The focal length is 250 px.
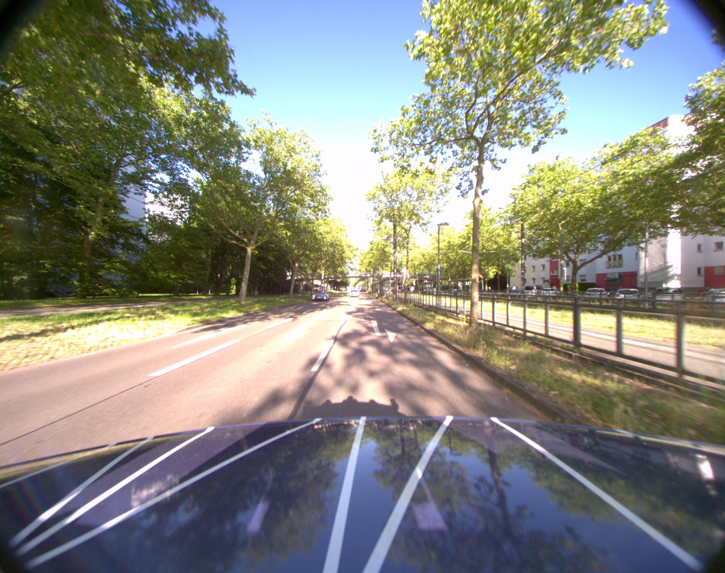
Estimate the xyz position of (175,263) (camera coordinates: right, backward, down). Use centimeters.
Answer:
(-1874, -2534, -261)

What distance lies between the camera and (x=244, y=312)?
16.0 m

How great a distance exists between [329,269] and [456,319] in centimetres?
5913

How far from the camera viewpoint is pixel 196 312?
14.0m

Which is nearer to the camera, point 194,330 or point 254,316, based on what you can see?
point 194,330

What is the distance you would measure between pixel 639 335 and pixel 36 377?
1552 cm

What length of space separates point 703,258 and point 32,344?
179 ft

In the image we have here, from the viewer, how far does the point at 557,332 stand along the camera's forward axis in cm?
682

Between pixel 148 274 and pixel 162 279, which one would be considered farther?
pixel 162 279

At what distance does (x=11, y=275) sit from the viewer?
1416cm

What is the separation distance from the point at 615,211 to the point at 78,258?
1570 inches

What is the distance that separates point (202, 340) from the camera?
8.64 metres

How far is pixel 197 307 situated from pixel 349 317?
392 inches

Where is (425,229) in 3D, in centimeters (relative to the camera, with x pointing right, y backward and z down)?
(542, -2261, -531)

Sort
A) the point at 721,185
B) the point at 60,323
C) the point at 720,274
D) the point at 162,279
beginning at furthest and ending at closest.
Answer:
1. the point at 720,274
2. the point at 162,279
3. the point at 721,185
4. the point at 60,323

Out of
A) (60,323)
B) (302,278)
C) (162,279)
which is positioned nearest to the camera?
(60,323)

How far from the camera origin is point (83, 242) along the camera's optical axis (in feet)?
58.9

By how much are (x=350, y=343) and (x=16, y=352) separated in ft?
27.7

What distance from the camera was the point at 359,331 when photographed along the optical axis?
32.2 ft

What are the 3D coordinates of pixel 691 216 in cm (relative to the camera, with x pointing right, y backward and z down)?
(2336, -1816, -516)

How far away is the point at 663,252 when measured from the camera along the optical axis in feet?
99.9

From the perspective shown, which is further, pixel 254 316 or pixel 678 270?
pixel 678 270

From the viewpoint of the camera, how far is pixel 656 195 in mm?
13726
